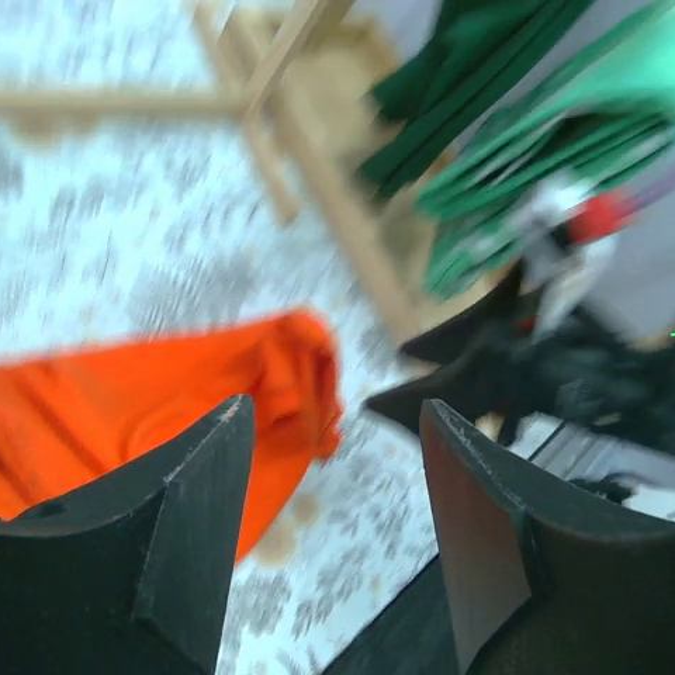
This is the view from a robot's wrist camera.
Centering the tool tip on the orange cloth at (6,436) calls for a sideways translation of 17.9 cm to the left.
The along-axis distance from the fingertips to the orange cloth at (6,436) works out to 6.6 cm.
